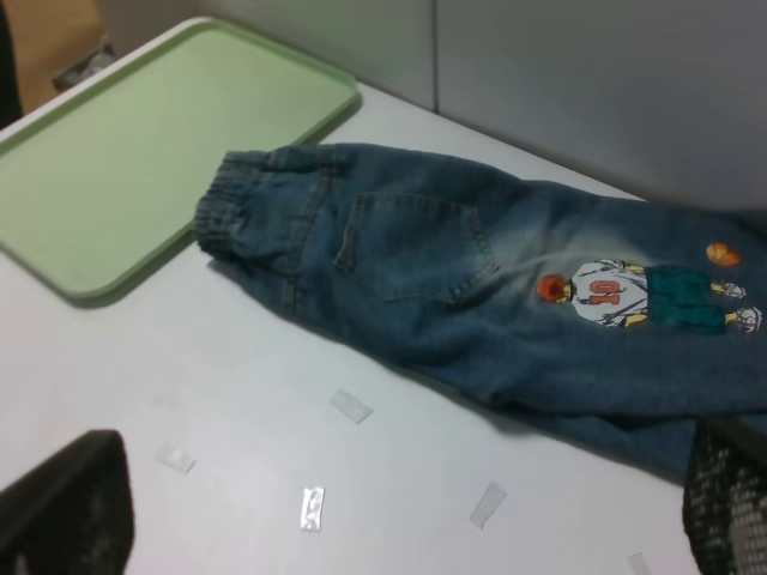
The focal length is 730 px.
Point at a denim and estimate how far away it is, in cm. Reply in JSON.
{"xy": [496, 284], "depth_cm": 57.3}
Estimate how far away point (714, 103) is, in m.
0.543
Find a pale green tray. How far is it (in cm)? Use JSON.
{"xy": [104, 179], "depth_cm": 71.0}
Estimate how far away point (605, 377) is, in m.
0.519
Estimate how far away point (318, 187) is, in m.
0.628
